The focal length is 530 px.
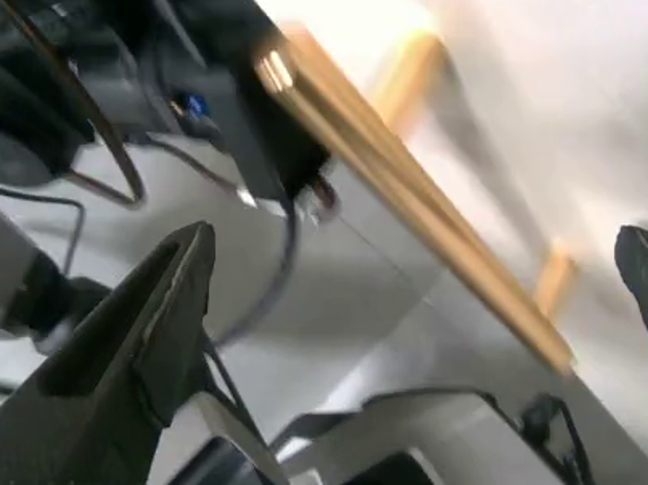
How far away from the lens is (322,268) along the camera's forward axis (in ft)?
2.870

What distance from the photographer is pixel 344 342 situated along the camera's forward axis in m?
0.930

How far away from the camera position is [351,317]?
35.57 inches

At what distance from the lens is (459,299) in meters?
0.924

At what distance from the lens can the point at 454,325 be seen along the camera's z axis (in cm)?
92.1

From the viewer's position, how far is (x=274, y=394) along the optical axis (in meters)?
0.949

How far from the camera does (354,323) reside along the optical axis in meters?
0.915

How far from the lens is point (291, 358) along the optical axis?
0.919 meters

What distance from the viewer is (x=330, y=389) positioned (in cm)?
98.1
